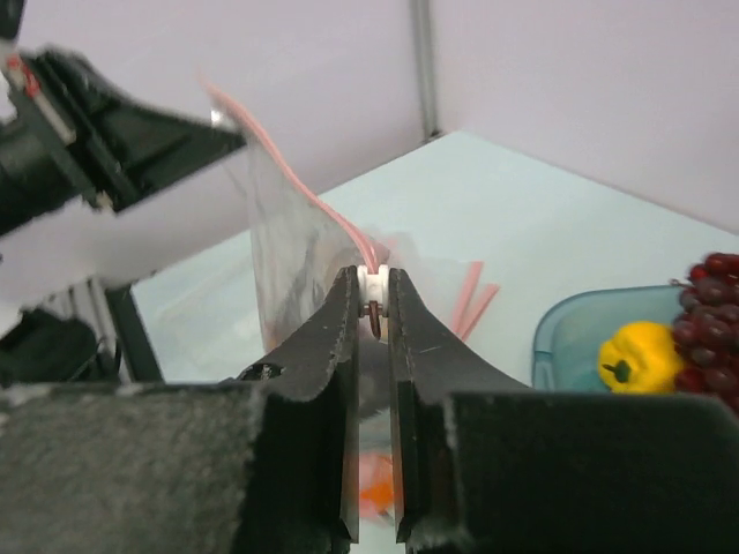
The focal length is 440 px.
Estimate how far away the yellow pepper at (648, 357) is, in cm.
40.1
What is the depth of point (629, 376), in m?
0.40
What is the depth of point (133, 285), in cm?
71.9
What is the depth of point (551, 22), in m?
0.63
